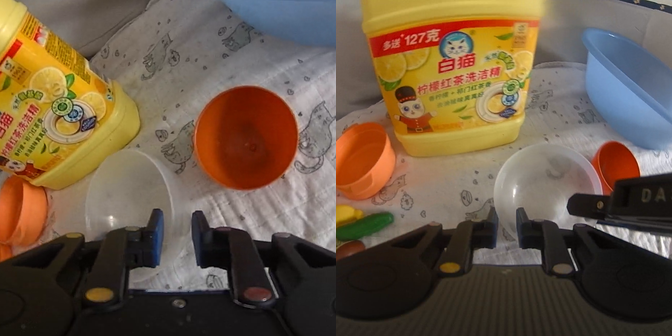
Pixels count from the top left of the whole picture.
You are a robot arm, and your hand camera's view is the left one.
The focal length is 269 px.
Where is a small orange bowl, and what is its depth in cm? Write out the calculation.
Location: (245, 136)
Opposite edges: (246, 85), (246, 190)
Size in pixels = 190 - 85 = 105 px
Real size ≈ 6.6 cm
Depth = focal length · real size / size in pixels = 269 · 6.6 / 105 = 16.9 cm
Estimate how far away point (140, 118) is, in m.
0.261
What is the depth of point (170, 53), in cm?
26.7
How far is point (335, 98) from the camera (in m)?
0.168
